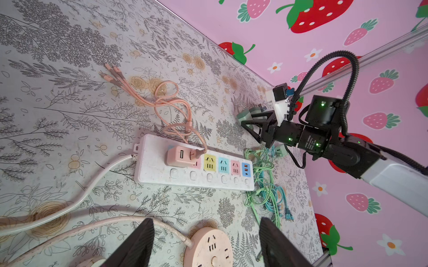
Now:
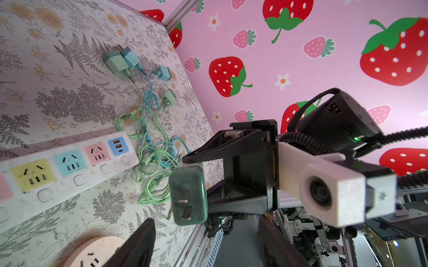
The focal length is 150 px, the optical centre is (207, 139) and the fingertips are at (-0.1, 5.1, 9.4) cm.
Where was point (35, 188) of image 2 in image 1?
[207, 170]
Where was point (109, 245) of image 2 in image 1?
[223, 241]
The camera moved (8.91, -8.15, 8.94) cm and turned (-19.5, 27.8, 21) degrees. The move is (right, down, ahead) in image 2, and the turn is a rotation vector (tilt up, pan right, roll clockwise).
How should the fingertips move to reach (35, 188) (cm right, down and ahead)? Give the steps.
Match in image 1: (207, 170)
Lens distortion: small
With the camera's turn undone = (207, 170) rotated by (19.5, -27.8, -21) degrees = (133, 131)
Parallax in x = 133 − 35 = 98 px
Pixels from centre = 133 − 207 = -74 px
Depth = (focal length × move right − pixels from centre × move ahead) / parallax = (150 × 8.91 − (-74) × 8.94) / 98 = (1336.5 − (-661.56)) / 98 = 1998.06 / 98 = 20.4 cm
Right of the camera ≈ -23.6 cm
Down from the camera ≈ 6.1 cm
Offset = (right, down, depth) − fingertips = (-23.6, 6.1, 20.4) − (-0.1, 5.1, 9.4) = (-23.5, 1.0, 11.0) cm
If I closed now, would that point be between the fingertips? no
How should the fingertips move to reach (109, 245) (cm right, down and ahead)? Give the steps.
Match in image 1: (223, 241)
Lens distortion: small
With the camera's turn undone = (223, 241) rotated by (19.5, -27.8, -21) degrees = (175, 182)
Parallax in x = 175 − 109 = 66 px
Pixels from centre = 175 − 207 = -32 px
Depth = (focal length × move right − pixels from centre × move ahead) / parallax = (150 × 8.91 − (-32) × 8.94) / 66 = (1336.5 − (-286.08)) / 66 = 1622.58 / 66 = 24.6 cm
Right of the camera ≈ -16.1 cm
Down from the camera ≈ 16.2 cm
Offset = (right, down, depth) − fingertips = (-16.1, 16.2, 24.6) − (-0.1, 5.1, 9.4) = (-16.0, 11.1, 15.2) cm
If I closed now, would that point be between the fingertips? no
